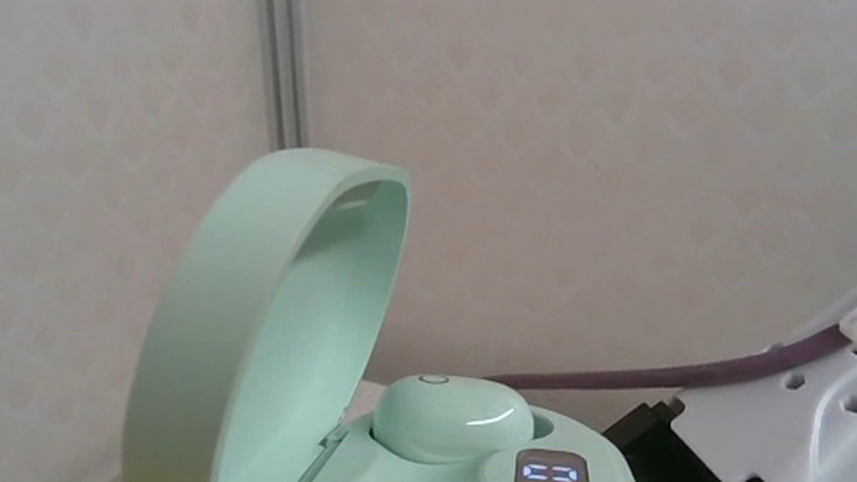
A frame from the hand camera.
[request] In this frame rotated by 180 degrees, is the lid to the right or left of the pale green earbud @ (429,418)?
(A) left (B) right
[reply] B
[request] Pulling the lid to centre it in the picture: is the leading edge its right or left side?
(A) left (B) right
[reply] B
